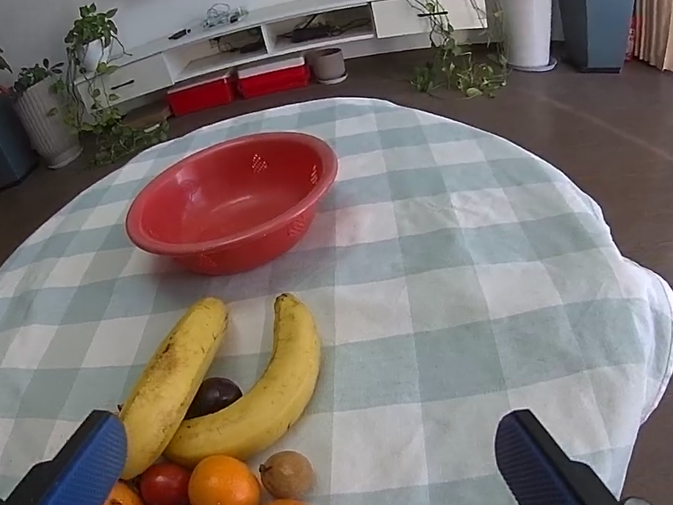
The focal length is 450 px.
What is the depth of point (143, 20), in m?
1.973
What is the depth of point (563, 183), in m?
0.380
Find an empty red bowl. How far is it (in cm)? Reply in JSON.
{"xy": [235, 202], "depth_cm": 46.3}
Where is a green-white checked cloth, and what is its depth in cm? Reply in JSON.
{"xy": [455, 290], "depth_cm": 31.0}
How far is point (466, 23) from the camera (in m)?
1.671
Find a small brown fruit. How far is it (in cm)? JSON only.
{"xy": [288, 474], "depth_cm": 21.6}
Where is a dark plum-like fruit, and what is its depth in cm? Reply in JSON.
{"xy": [214, 395], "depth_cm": 26.8}
